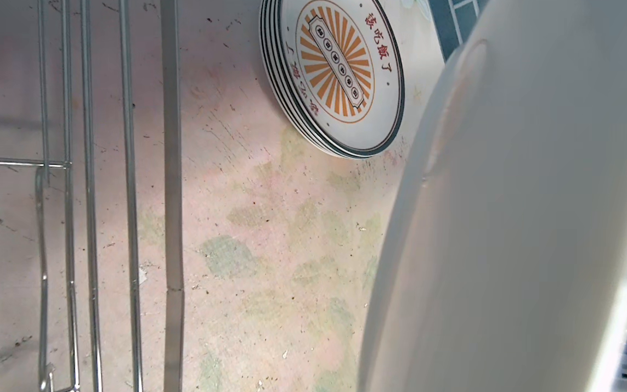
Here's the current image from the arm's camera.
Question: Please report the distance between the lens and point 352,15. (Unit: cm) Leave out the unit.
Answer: 38.2

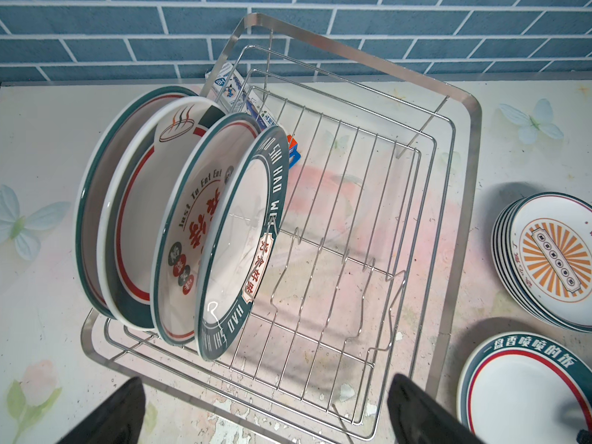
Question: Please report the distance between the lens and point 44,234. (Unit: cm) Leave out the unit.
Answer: 29.7

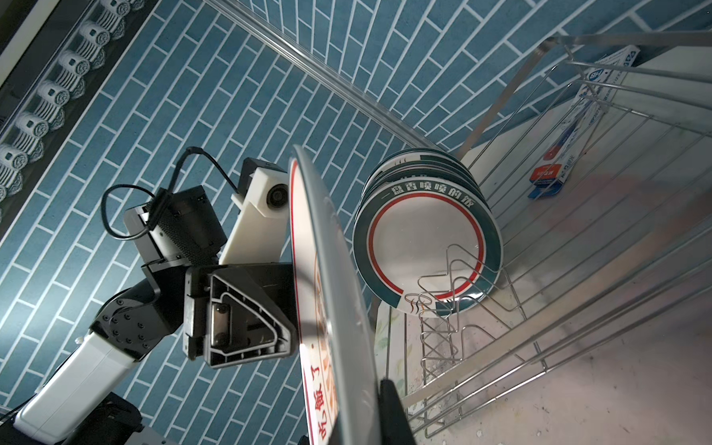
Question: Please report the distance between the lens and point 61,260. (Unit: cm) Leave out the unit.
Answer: 64.5

